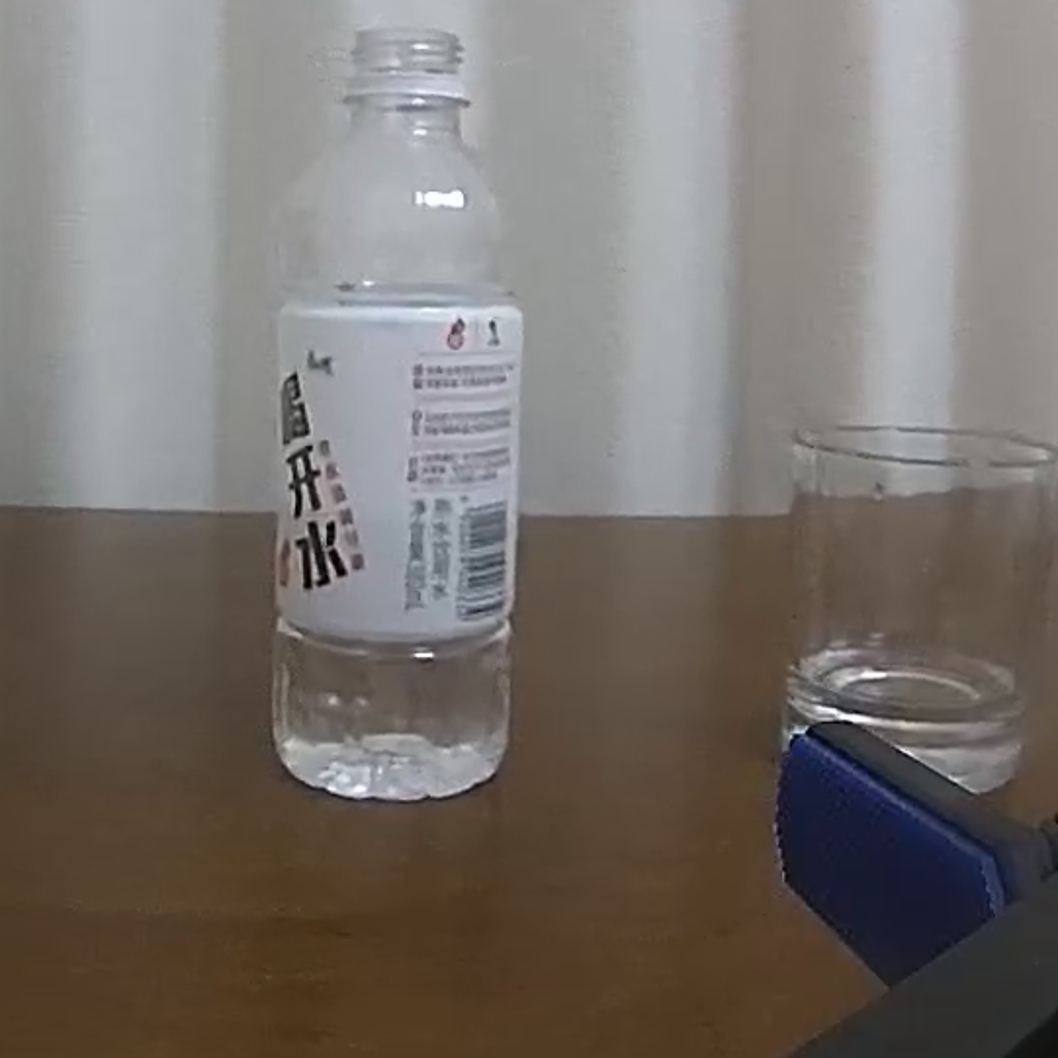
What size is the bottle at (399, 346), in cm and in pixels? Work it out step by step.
Physical size ≈ 17.4 cm
Edge pixels: (395, 798), (402, 30)
Size in pixels = √((402 - 395)² + (798 - 30)²) = 768 px
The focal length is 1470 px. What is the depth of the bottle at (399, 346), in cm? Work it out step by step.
Depth = focal length × physical size / size in pixels = 1470 × 17.4 / 768 = 33.3 cm
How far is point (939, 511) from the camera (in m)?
0.314
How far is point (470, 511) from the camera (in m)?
0.318
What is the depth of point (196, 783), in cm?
34.6
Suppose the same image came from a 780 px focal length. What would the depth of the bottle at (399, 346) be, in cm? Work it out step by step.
Depth = focal length × physical size / size in pixels = 780 × 17.4 / 768 = 17.7 cm
